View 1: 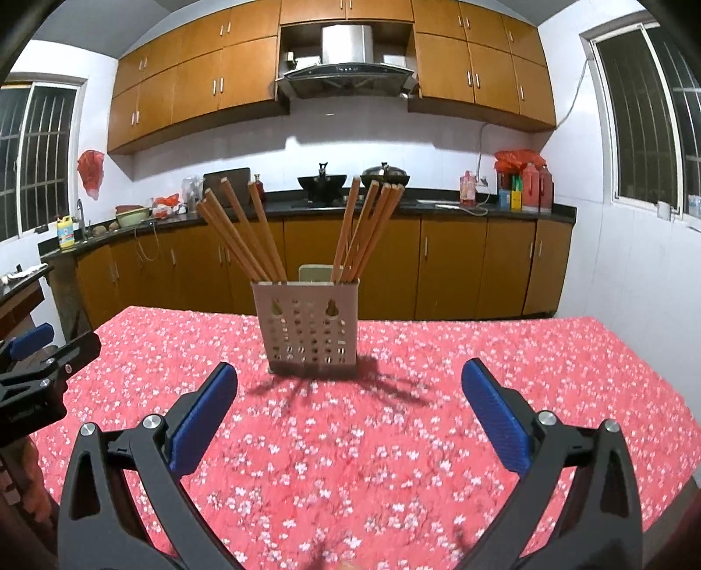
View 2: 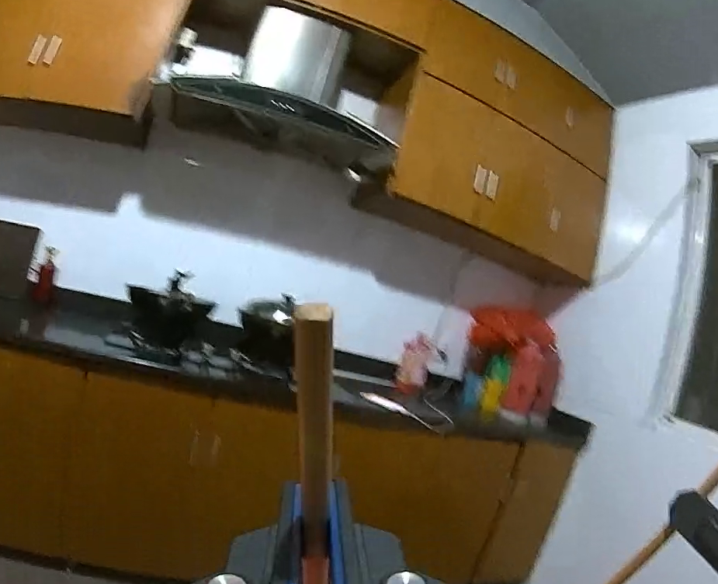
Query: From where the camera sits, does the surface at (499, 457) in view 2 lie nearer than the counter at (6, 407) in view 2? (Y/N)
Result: N
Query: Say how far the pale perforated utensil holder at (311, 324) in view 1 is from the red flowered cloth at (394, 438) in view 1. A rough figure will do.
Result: 17 cm
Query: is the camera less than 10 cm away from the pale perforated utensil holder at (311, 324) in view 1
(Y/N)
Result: N
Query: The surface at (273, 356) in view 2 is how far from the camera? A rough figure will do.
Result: 158 cm
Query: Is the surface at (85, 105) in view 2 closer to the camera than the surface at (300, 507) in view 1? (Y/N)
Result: N
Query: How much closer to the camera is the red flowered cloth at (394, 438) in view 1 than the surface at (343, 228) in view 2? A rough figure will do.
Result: 173 cm
